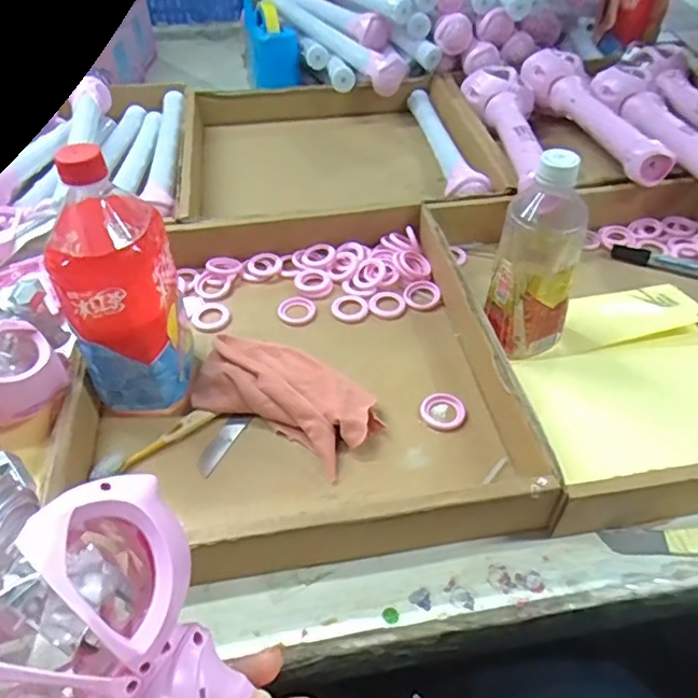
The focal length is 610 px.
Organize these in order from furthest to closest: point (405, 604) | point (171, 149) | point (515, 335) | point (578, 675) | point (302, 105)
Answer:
point (302, 105)
point (171, 149)
point (515, 335)
point (578, 675)
point (405, 604)

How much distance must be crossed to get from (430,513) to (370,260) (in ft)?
1.036

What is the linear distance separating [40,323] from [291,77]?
636 millimetres

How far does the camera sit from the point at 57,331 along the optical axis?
491mm

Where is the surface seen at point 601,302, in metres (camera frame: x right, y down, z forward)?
(0.259, -0.048, 0.623)

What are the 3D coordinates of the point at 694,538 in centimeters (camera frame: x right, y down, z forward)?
(25.1, 13.7, 44.0)

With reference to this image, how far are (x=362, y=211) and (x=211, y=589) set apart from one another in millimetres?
408

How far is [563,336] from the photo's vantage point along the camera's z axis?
0.574 m

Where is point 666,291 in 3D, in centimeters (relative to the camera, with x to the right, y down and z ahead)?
(32.0, -5.8, 61.1)

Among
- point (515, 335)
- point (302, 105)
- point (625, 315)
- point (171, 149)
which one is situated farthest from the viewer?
point (302, 105)

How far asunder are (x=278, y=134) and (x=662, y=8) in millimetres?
705

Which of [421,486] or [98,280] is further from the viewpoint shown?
[421,486]

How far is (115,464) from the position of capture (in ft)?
1.546

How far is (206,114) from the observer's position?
0.878 m

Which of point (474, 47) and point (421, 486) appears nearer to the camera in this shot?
point (421, 486)

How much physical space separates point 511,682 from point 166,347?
0.375 metres

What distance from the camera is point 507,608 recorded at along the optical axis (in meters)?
0.408

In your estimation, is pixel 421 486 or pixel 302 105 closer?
pixel 421 486

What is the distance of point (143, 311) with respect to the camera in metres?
0.447

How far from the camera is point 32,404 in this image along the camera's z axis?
0.453 meters

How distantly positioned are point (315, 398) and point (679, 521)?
291 millimetres

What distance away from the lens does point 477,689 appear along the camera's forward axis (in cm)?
46.9

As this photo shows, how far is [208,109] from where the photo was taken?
0.873 meters
